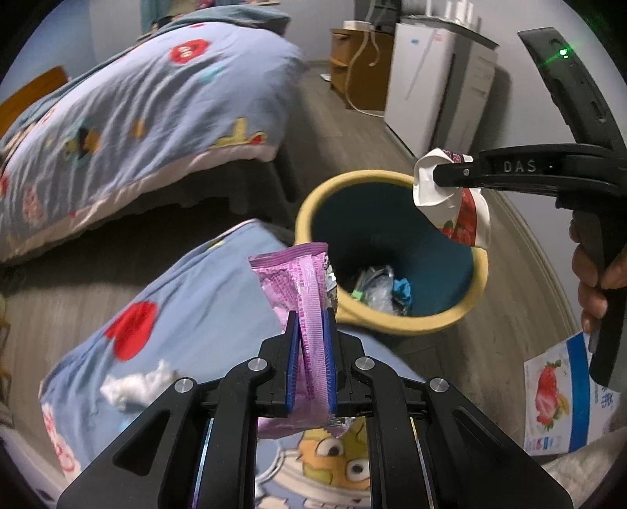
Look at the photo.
Q: At which pixel can you see the bin, and how far away, in centimeters?
A: 395,325, 21.9 centimeters
Q: Distance of the quilt at pixel 129,118 from the lens?
A: 29.5 centimeters
Q: If you measured straight from the point at 276,172 to the point at 312,334 with a ruler, what would you get?
A: 44.1 centimeters
Q: Is there a pink wrapper in view? (yes/no)
A: yes
